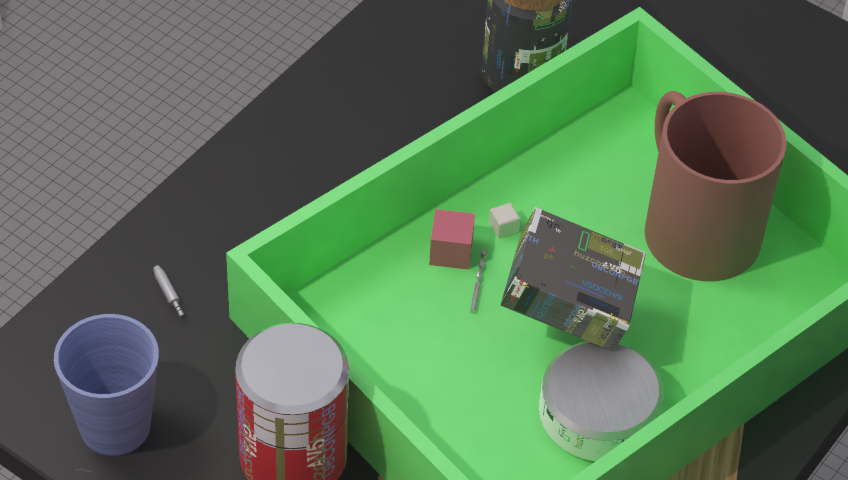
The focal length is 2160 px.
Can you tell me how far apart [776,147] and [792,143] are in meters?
0.038

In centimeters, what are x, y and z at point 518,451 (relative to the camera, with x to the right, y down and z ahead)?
(6.6, 14.7, 150.1)

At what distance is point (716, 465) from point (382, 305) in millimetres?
269

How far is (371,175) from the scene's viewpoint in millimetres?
1562

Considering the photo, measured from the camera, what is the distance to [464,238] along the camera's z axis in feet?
5.192

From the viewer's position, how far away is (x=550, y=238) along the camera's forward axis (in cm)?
152.2

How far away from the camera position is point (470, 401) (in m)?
1.527

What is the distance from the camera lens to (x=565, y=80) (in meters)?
1.657

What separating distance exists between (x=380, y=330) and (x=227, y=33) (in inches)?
60.00

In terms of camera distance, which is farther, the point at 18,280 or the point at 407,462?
the point at 18,280

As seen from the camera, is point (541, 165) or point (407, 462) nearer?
point (407, 462)

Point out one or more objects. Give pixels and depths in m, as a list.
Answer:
- can [598, 398]: 1.490 m

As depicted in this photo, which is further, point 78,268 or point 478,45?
point 478,45

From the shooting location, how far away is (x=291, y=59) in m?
2.998

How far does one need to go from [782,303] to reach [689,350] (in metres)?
0.085

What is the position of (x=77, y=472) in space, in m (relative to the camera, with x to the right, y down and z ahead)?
(-0.237, 0.159, 1.480)

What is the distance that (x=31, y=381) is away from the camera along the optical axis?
152.6 cm

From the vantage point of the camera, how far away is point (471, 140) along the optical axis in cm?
161.9
